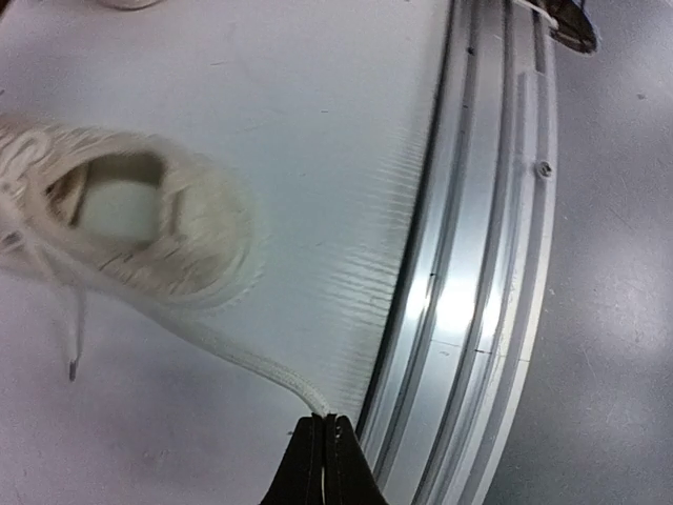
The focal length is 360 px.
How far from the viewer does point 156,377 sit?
17.7 cm

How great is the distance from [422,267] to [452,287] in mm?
21

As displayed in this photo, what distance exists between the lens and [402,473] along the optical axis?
171 mm

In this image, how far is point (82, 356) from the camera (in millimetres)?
173

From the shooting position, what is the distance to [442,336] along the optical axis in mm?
186

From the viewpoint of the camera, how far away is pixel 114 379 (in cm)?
17.3

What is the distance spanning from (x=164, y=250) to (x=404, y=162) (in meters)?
0.150

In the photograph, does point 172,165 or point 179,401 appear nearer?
point 172,165

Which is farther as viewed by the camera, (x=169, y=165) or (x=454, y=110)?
(x=454, y=110)

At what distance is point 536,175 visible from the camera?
20.4 centimetres

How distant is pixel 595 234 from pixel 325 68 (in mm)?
217

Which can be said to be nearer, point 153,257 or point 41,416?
point 153,257

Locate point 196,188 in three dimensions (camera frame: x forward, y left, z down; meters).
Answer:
(0.113, 0.044, -0.019)

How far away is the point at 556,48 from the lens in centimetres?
22.7

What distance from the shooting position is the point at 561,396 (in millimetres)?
185

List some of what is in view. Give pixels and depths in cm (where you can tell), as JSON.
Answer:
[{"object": "blurred shoe", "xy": [158, 226]}, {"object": "white lace", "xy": [242, 358]}, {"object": "aluminium rail", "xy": [473, 263], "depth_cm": 19.3}]

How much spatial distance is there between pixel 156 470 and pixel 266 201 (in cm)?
17.5

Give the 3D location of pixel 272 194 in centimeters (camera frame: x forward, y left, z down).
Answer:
(19.8, 3.1, -2.9)
